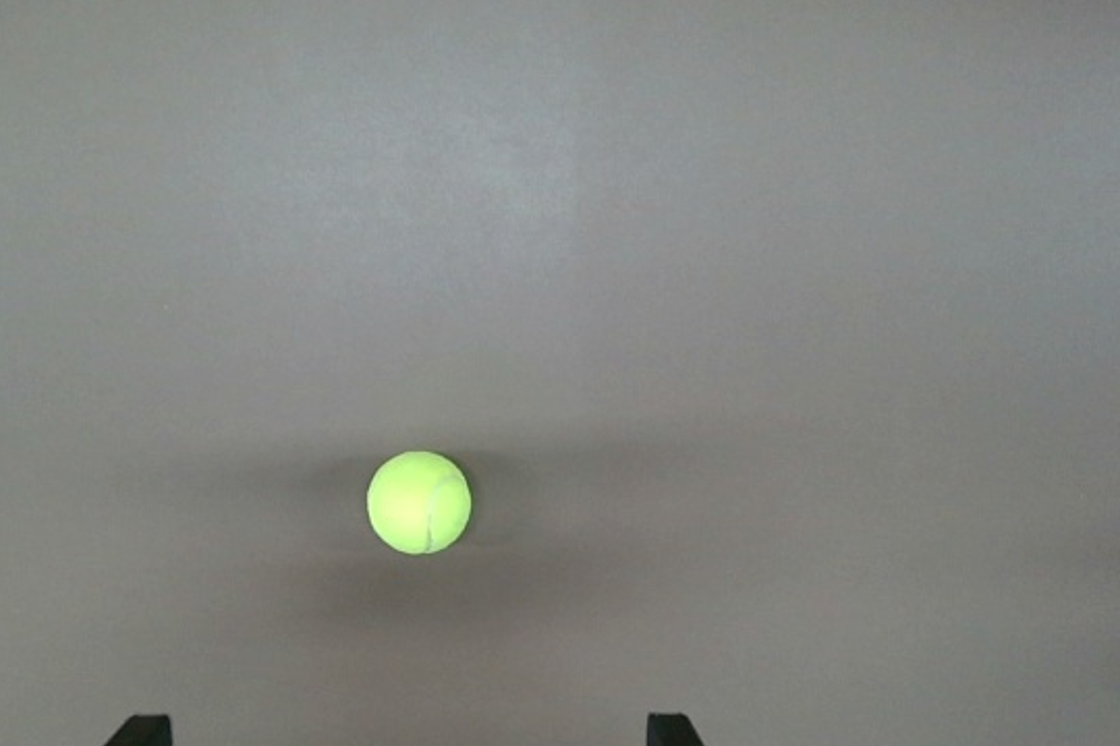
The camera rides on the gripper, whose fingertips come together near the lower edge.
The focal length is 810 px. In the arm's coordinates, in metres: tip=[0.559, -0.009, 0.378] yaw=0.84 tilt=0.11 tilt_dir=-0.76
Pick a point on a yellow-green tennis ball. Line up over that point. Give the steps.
Yellow-green tennis ball: pixel (417, 490)
Where the gripper would land: (447, 416)
Error right in the picture ≈ -0.017 m
Error up in the picture ≈ -0.034 m
Picture right, in the arm's axes = (cos(yaw), sin(yaw)) = (cos(0.84), sin(0.84)) = (0.667, 0.745)
Picture up, in the arm's axes = (-sin(yaw), cos(yaw)) = (-0.745, 0.667)
Move = error right * picture right + error up * picture up = -0.017 * (0.667, 0.745) + (-0.034) * (-0.745, 0.667) = (0.014, -0.035) m
Goal = tip + move = (0.559, -0.009) + (0.014, -0.035) = (0.573, -0.044) m
Distance to move = sqrt(0.014^2 + (-0.035)^2) = 0.038 m
Lined up before moving (within 0.02 m)? 0.038 >= 0.02, so no
